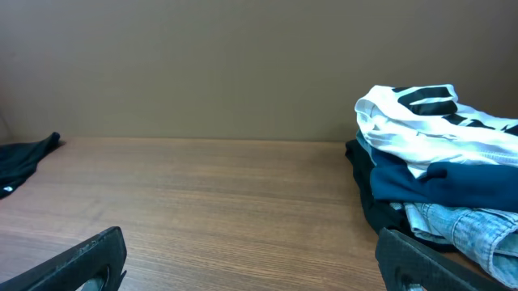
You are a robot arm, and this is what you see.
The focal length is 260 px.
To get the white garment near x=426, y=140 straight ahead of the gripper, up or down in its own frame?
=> Down
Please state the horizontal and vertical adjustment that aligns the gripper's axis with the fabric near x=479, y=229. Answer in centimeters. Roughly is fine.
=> Right by 22 centimeters, down by 11 centimeters
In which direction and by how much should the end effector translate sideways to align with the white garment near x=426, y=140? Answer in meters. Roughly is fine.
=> Right by 0.21 meters
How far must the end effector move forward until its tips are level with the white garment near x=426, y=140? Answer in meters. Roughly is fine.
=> About 0.23 meters
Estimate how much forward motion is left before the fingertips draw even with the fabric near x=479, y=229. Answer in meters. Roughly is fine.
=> About 0.13 meters
